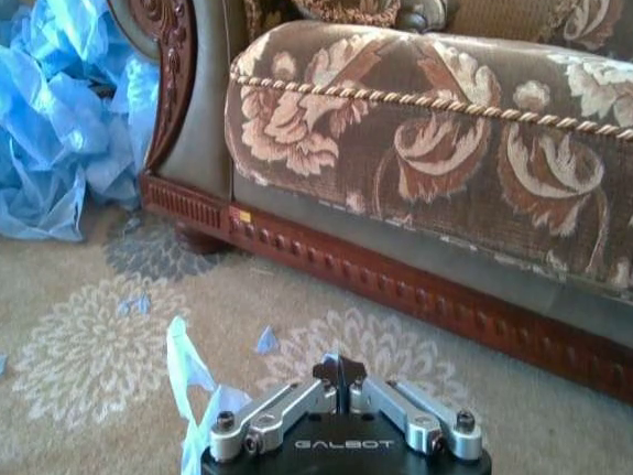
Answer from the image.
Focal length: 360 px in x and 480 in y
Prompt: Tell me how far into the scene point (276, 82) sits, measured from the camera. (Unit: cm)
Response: 61.9

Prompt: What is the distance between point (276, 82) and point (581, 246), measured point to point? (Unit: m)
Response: 0.507

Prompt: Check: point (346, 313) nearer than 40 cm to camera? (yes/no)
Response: no

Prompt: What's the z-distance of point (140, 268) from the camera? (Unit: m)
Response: 0.899

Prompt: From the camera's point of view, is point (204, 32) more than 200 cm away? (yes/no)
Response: no

